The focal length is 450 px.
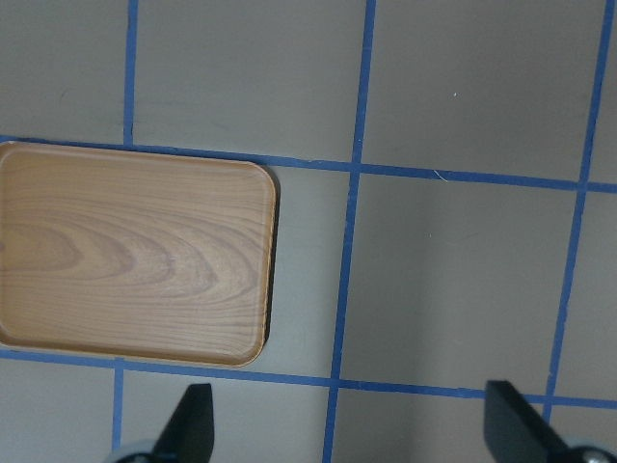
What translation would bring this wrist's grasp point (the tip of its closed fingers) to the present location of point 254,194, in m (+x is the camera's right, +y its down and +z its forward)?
(-0.073, -0.099, 0.318)

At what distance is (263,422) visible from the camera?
51.0cm

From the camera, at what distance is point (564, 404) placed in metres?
0.503

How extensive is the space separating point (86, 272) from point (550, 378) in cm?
52.9

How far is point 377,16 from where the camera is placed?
0.458 metres

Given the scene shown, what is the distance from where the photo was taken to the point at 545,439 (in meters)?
0.112

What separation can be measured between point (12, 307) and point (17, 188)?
0.132 meters

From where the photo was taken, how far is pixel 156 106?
471 millimetres

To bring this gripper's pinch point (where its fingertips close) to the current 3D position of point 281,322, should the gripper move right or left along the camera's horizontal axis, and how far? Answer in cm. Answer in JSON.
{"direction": "left", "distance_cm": 4.6}

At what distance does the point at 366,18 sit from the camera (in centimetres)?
45.8

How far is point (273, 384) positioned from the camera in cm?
50.4

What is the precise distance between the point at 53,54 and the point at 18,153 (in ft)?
0.365

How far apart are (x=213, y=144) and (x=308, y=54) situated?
0.136 metres

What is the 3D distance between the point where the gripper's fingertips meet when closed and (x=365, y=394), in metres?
0.370

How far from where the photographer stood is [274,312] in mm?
495

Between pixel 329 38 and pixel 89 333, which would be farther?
pixel 89 333

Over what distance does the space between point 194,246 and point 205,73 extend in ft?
0.599

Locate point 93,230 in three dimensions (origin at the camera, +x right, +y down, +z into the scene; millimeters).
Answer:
(-235, -3, 485)

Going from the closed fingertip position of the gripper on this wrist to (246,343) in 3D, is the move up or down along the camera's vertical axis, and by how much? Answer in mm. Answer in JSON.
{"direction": "down", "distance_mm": 65}

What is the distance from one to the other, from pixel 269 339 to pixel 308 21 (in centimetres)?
34.0

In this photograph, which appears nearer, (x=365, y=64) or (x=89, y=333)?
(x=365, y=64)

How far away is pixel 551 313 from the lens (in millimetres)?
491

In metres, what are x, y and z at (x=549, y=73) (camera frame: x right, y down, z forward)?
(0.248, -0.165, 0.462)

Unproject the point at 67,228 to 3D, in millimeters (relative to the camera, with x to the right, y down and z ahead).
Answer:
(-265, -6, 485)
